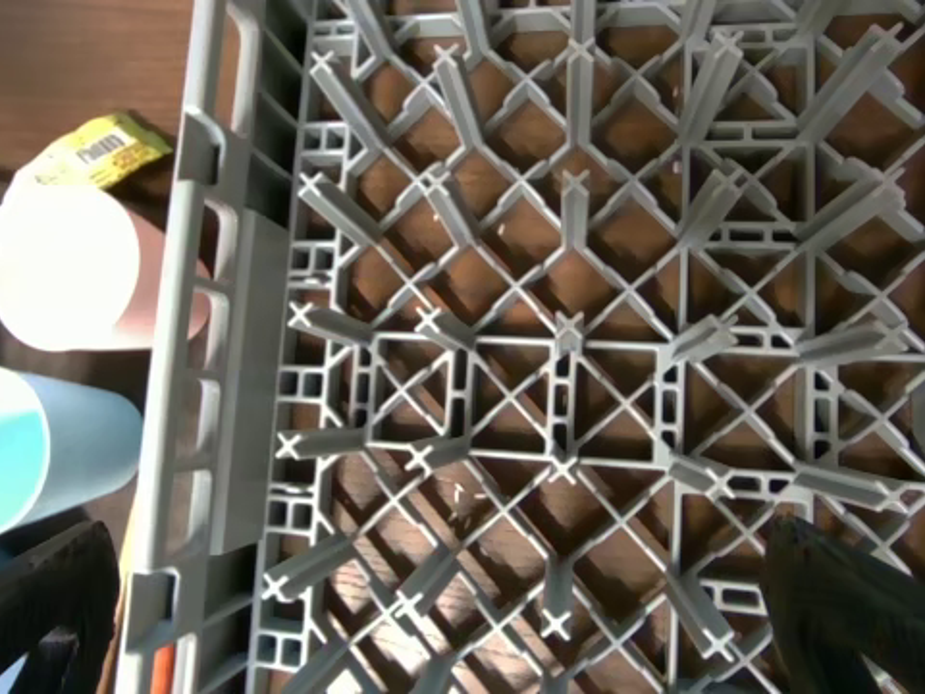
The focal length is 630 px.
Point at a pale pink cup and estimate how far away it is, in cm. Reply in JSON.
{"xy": [76, 249], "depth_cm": 28.2}
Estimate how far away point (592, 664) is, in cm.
28.5
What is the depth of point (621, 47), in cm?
32.1
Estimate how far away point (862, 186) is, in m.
0.22
